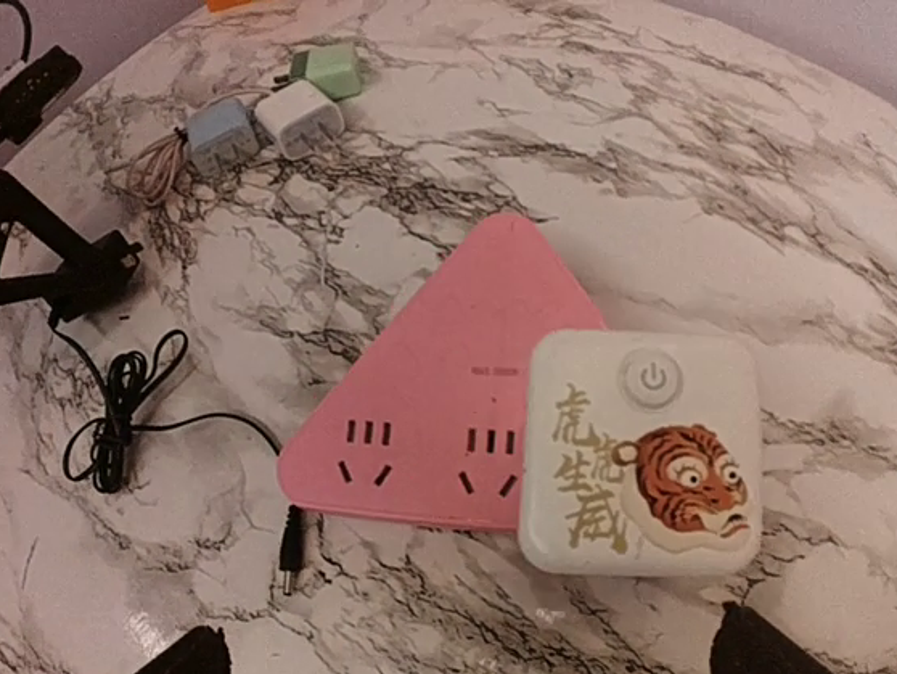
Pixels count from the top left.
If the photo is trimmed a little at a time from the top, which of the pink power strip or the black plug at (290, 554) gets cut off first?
The pink power strip.
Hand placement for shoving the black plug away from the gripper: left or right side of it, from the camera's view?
Right.
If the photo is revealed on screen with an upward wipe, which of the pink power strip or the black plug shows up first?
The black plug.
